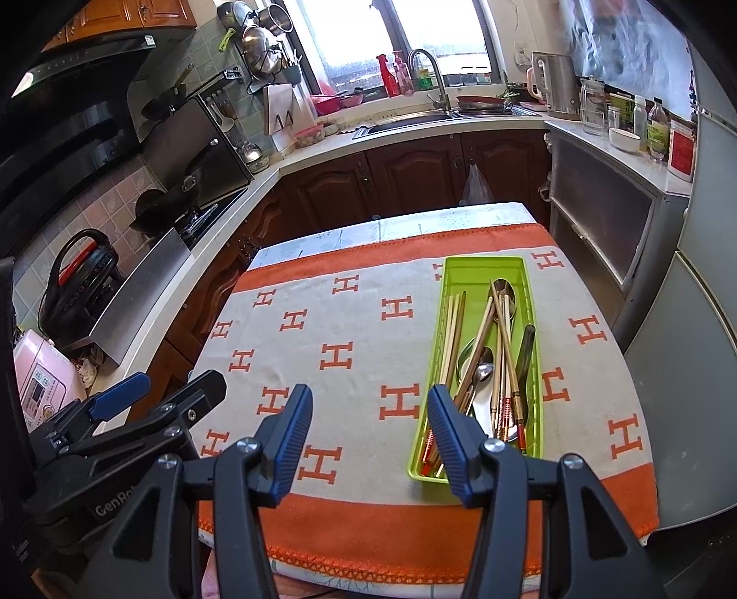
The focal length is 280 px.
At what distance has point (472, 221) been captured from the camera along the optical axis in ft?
1.73

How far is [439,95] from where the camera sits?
107.8cm

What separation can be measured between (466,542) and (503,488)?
0.691ft

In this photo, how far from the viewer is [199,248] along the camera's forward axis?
0.61 metres

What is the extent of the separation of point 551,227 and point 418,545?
1.25 metres

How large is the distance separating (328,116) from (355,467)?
1594 millimetres

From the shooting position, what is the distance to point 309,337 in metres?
0.42

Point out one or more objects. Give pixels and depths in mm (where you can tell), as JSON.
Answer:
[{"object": "green plastic utensil tray", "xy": [484, 267], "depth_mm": 379}, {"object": "dark-handled utensil", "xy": [525, 350], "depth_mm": 265}, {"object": "fridge", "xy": [710, 323]}, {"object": "stove", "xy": [203, 217], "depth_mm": 788}]

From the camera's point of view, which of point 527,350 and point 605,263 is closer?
point 527,350

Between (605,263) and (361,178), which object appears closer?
(605,263)

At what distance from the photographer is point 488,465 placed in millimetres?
72

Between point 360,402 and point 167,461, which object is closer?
point 167,461

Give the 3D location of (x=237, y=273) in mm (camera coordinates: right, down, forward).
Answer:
(-377, -121, 732)

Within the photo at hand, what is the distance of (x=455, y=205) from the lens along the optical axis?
106.0 centimetres

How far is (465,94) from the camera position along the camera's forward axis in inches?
42.92

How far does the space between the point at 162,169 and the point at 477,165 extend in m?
1.29

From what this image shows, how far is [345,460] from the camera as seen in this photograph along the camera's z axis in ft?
0.91

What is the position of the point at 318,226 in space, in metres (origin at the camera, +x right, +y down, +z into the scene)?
(-0.222, -0.388, 1.162)
